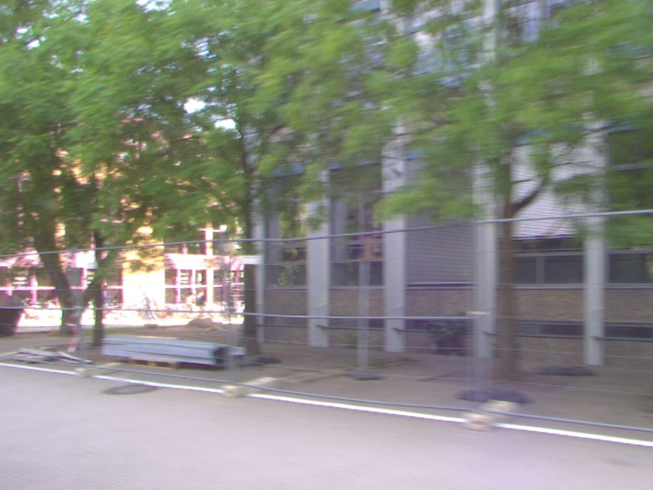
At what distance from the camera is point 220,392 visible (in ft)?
26.7

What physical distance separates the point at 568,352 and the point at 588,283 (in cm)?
181

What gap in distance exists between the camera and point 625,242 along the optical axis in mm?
5266

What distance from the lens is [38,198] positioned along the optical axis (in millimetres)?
13895

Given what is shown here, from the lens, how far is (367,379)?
28.0ft

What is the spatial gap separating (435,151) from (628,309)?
8902mm

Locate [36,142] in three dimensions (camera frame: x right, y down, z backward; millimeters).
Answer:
(-5015, -1685, -11358)

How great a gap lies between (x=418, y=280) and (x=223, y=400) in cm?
920

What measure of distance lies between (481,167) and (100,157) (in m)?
5.93

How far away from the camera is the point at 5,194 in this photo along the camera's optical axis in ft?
39.9

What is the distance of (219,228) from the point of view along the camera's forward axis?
9.71 meters

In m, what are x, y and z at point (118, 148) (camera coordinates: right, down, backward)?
(-3.15, -1.40, -9.79)

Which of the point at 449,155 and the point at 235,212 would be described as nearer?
the point at 449,155

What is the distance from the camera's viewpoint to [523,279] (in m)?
14.1

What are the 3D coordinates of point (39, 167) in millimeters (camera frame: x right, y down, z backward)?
(-6163, -1575, -14054)

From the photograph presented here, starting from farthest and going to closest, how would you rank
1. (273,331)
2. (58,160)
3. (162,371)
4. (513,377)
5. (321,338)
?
(273,331), (321,338), (58,160), (162,371), (513,377)

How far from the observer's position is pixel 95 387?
29.6ft

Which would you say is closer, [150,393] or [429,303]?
[150,393]

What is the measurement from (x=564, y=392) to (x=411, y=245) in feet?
30.0

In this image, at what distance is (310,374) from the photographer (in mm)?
9509

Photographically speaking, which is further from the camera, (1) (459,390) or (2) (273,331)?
(2) (273,331)

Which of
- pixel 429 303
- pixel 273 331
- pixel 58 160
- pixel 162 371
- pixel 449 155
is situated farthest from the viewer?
pixel 273 331

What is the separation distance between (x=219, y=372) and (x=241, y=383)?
1.27 meters
